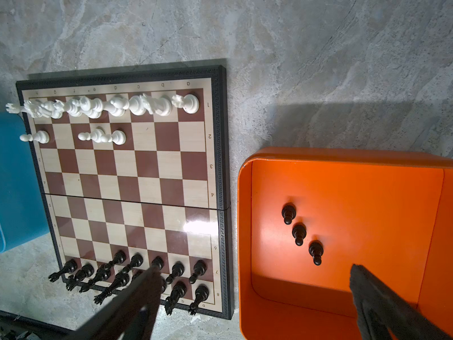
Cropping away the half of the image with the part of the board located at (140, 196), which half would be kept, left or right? right
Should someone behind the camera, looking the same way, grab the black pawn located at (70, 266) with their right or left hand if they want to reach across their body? right
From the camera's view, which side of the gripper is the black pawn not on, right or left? right
